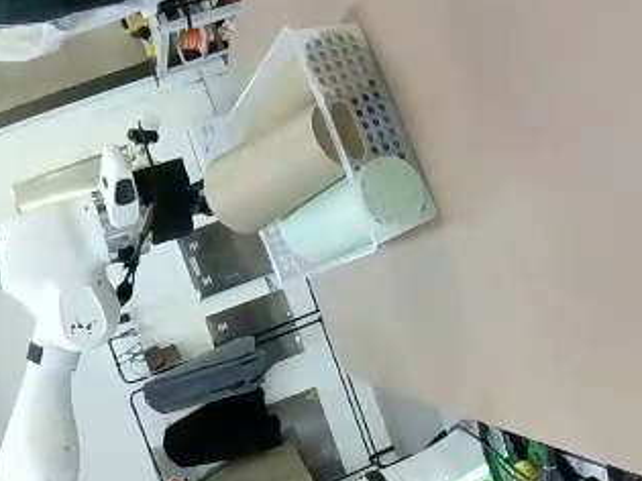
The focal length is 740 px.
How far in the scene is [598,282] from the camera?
0.454 metres

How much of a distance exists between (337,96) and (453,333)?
0.258m

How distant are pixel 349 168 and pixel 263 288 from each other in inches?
145.06

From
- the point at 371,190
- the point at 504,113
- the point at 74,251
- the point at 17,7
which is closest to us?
the point at 504,113

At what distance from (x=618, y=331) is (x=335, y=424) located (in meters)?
4.015

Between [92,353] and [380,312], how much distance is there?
11.112 ft

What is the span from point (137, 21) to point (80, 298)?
8.834ft

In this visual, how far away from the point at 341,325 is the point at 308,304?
10.510 feet

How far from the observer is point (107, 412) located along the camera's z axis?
13.070 feet

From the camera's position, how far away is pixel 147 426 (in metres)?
4.020

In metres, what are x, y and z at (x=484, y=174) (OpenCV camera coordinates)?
(0.124, -0.050, 0.552)

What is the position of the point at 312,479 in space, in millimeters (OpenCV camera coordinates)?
(-34, 1353, 4053)

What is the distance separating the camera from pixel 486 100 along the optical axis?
20.22 inches

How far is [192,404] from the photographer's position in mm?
3960

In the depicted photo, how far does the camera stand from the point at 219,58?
437.8cm

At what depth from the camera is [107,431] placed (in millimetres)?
3977

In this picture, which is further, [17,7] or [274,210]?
[17,7]

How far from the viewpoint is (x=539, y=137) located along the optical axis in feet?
1.528

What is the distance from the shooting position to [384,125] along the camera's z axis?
2.121 ft

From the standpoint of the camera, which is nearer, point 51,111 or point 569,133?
point 569,133

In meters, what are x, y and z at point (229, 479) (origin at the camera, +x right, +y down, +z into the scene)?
(-0.505, 1.345, 3.999)

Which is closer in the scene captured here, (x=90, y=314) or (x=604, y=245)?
(x=604, y=245)

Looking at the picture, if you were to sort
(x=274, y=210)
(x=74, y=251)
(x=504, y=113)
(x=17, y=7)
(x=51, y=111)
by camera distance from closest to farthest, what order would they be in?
(x=504, y=113)
(x=274, y=210)
(x=74, y=251)
(x=17, y=7)
(x=51, y=111)
